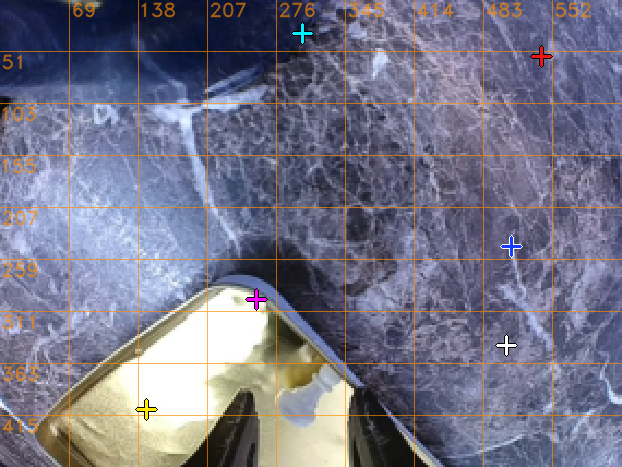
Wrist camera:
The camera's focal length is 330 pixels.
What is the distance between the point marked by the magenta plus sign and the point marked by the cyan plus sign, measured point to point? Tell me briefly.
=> Somewhere around 81 millimeters.
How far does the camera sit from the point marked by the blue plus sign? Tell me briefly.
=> 97 millimeters, roughly.
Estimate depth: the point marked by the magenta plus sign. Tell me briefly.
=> 102 millimeters or so.
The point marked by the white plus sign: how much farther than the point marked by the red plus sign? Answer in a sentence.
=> It's 26 millimeters farther away.
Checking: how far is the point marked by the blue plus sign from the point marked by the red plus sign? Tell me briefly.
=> Roughly 66 millimeters in a straight line.
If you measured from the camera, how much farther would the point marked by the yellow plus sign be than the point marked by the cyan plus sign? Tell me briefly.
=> 35 millimeters behind.
